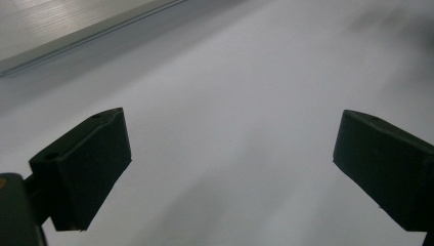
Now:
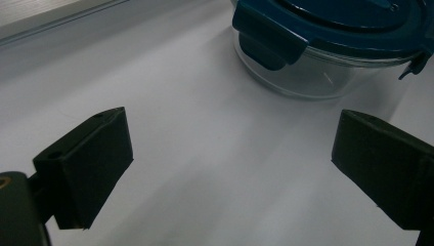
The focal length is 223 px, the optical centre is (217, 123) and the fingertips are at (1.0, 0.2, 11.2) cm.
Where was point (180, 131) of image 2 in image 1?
[193, 136]
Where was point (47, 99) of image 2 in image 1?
[75, 109]
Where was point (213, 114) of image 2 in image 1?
[224, 119]
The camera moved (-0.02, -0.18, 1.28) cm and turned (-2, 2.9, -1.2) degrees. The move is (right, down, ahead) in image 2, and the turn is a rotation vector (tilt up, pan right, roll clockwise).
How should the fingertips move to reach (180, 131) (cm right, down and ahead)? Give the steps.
Match in image 1: (193, 136)
Lens distortion: small
Corrected for the turn = (193, 136) rotated by (2, -2.9, 1.2) degrees = (181, 128)
Disparity in y = 128 - 131 = -3 px, too small to triangulate
Depth ≈ 15.6 cm
Right of the camera = (x - centre x) × depth / focal length = (180 - 217) × 15.6 / 223 = -2.6 cm
Down from the camera = (y - centre y) × depth / focal length = (131 - 123) × 15.6 / 223 = 0.6 cm
From the fingertips = (right, down, depth) - fingertips = (-2.6, 0.6, 15.6) - (1.0, 0.2, 11.2) = (-3.6, 0.4, 4.4) cm
Between the fingers? no
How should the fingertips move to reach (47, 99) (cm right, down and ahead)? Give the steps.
Match in image 1: (75, 109)
Lens distortion: small
Corrected for the turn = (75, 109) rotated by (2, -2.9, 1.2) degrees = (59, 97)
Disparity in x = 59 - 47 = 12 px
Pixels from centre = 59 - 217 = -158 px
Depth = (focal length × move right - pixels from centre × move ahead) / disparity = (223 × (-0.02) - (-158) × 1.28) / 12 = (-4.46 - (-202.24)) / 12 = 197.78 / 12 = 16.5 cm
Right of the camera = (x - centre x) × depth / focal length = (47 - 217) × 16.5 / 223 = -12.6 cm
Down from the camera = (y - centre y) × depth / focal length = (99 - 123) × 16.5 / 223 = -1.8 cm
From the fingertips = (right, down, depth) - fingertips = (-12.6, -1.8, 16.5) - (1.0, 0.2, 11.2) = (-13.6, -2.0, 5.3) cm
Between the fingers? no
